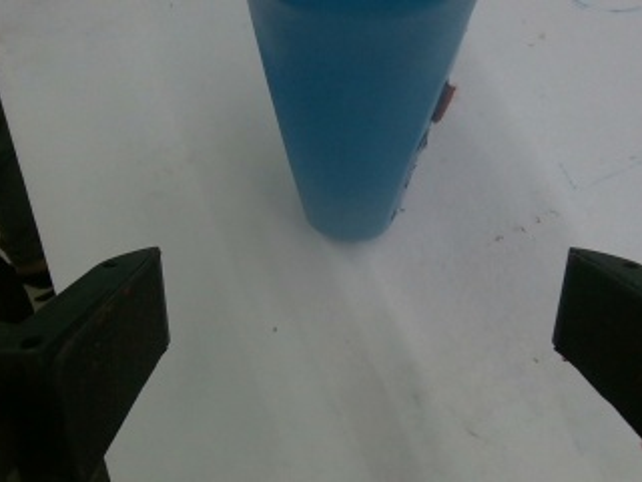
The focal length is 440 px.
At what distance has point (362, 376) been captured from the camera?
0.639ft

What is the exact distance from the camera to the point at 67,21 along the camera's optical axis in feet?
0.799

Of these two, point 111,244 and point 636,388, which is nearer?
point 636,388

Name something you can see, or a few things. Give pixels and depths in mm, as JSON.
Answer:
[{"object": "bottle", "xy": [360, 111], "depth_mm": 93}]

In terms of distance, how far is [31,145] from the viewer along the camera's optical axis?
22.8 cm

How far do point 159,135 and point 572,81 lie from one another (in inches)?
8.39

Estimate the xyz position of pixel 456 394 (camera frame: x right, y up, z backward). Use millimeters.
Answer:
(59, -67, -191)

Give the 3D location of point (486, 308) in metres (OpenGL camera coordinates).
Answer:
(0.075, -0.031, -0.198)

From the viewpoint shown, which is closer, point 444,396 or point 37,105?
point 444,396

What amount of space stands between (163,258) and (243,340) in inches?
2.23

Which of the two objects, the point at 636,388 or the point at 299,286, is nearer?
the point at 636,388

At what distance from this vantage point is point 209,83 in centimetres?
23.0

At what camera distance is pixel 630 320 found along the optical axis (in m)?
0.075

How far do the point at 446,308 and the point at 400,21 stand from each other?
0.154 meters

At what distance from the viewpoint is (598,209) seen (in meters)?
0.206

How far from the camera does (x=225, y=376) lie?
0.649 ft

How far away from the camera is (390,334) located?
0.198 m

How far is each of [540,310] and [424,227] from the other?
64 mm
